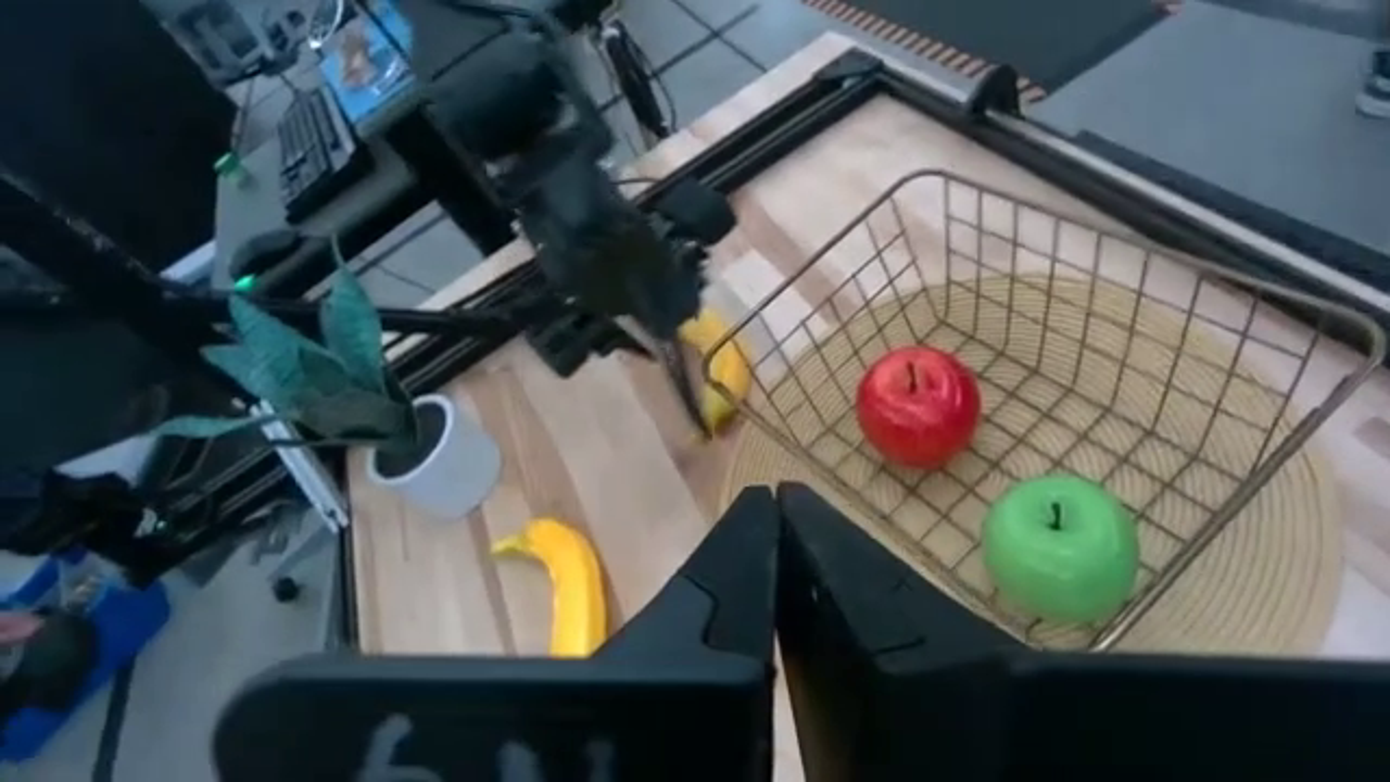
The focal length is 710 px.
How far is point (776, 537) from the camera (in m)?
0.085
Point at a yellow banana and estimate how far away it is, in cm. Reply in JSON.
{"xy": [552, 541], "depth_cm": 57.2}
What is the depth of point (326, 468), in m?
0.770
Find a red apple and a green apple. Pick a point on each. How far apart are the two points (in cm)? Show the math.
Red apple: pixel (919, 392), depth: about 46.0 cm
Green apple: pixel (1058, 524), depth: about 37.8 cm
Difference in the image plane: about 8.8 cm
Depth difference = 46.0 - 37.8 = 8.2 cm
Distance = sqrt(difference in the image plane^2 + depth difference^2) = sqrt(8.8^2 + 8.2^2) = 12.0 cm
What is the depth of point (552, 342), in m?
0.532
